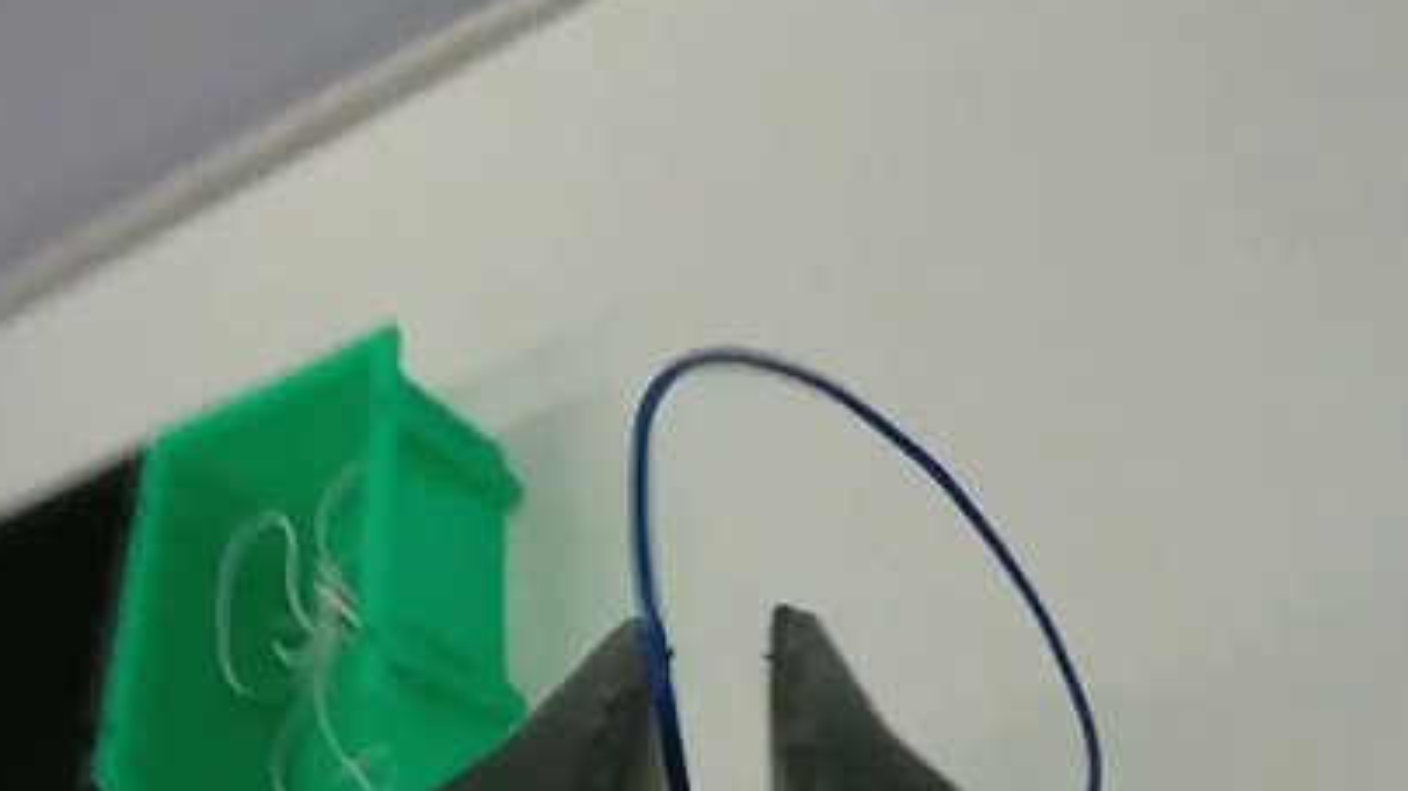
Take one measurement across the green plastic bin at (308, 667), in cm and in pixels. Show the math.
Real size ≈ 16.3 cm
Edges: (101, 732), (513, 485)
Size in pixels = √((513 − 101)² + (732 − 485)²) = 480 px
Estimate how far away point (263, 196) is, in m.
0.717
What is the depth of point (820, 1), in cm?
57.1
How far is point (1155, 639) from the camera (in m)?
0.384
